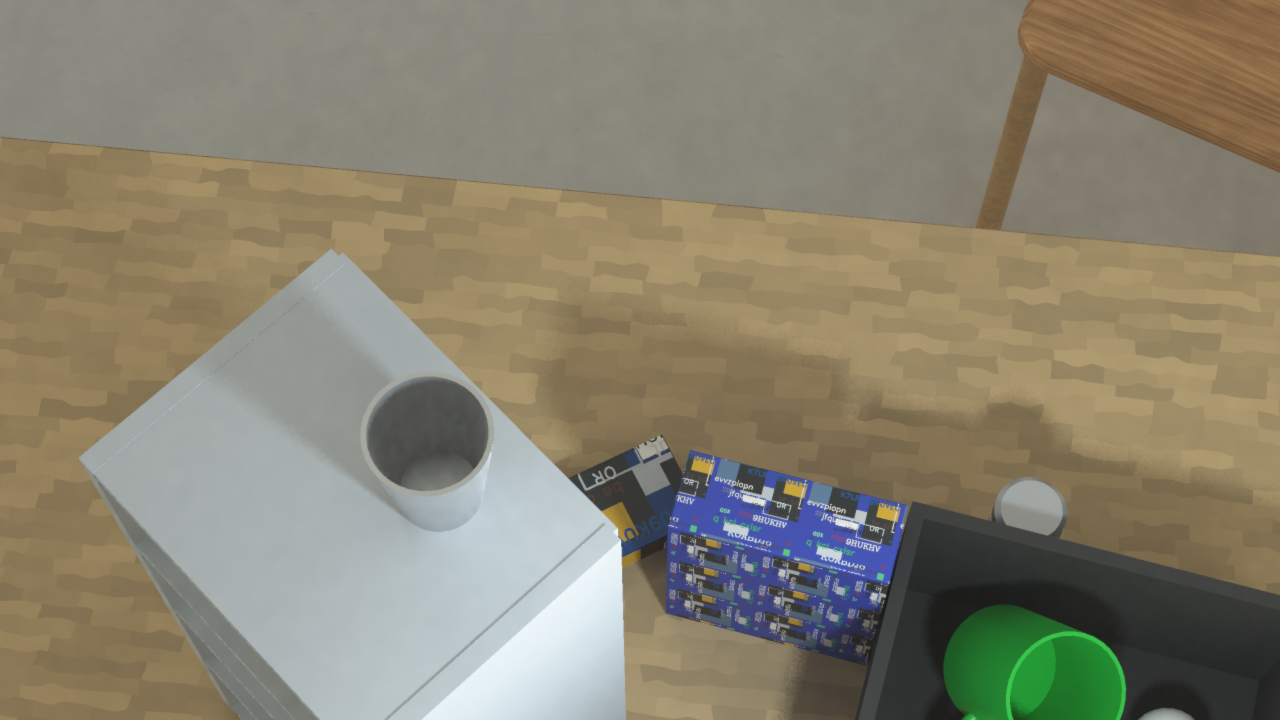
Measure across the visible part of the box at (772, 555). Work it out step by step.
Physical size ≈ 15.7 cm
Edges: (668, 529), (888, 585)
Size in the image = √((888 − 668)² + (585 − 529)²) = 227 px
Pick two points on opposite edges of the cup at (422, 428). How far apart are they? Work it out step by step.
Physical size ≈ 8.6 cm
Edges: (390, 383), (479, 506)
Size in the image = √((479 − 390)² + (506 − 383)²) = 152 px
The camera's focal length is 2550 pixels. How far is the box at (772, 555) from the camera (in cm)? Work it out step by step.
Distance from the camera = focal length × physical size / size in the image = 2550 × 15.7 / 227 = 176.4 cm
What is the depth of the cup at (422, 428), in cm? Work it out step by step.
Distance from the camera = focal length × physical size / size in the image = 2550 × 8.6 / 152 = 144.3 cm
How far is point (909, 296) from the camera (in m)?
2.061
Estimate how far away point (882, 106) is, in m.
2.961
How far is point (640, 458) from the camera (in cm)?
197.8
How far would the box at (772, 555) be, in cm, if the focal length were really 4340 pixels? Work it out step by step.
Distance from the camera = focal length × physical size / size in the image = 4340 × 15.7 / 227 = 300.2 cm
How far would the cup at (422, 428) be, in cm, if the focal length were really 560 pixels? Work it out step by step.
Distance from the camera = focal length × physical size / size in the image = 560 × 8.6 / 152 = 31.7 cm
